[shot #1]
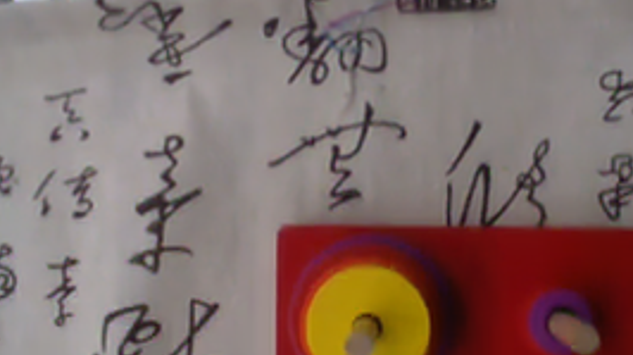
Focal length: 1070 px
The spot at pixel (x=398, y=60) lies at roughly 35.4 cm from the camera.
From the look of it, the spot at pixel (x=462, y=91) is 35.4 cm from the camera.
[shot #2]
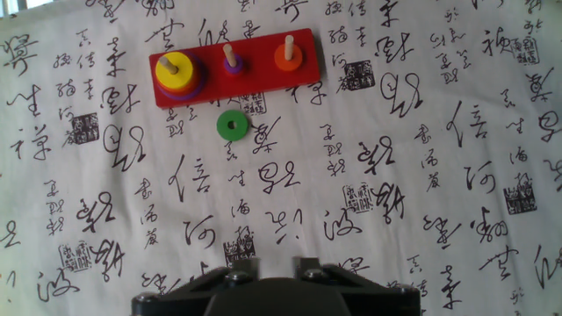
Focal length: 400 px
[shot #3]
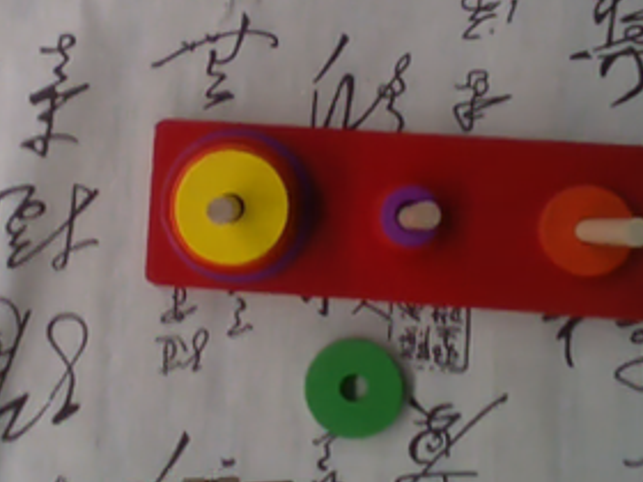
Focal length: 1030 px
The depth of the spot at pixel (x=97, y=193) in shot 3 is 37.2 cm.
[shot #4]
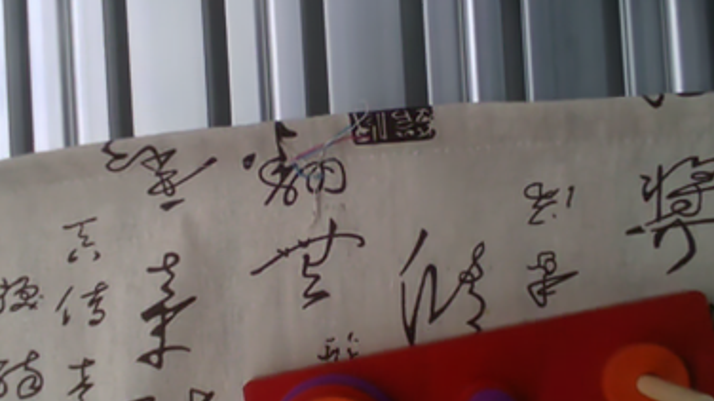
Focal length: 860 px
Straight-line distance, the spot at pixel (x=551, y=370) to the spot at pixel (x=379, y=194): 9.5 cm.
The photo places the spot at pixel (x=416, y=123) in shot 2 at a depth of 43.5 cm.
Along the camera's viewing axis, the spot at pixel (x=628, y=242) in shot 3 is 30.8 cm out.
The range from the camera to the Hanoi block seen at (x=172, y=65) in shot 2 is 39.1 cm.
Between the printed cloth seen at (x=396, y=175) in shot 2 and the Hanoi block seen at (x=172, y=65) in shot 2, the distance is 25.9 cm.
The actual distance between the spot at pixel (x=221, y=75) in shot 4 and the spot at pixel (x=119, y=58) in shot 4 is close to 4.2 cm.
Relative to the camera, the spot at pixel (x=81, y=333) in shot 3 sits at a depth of 37.2 cm.
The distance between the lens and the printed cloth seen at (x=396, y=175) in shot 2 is 42.9 cm.
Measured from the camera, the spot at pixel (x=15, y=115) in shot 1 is 36.8 cm away.
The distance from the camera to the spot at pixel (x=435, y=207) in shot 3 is 32.9 cm.
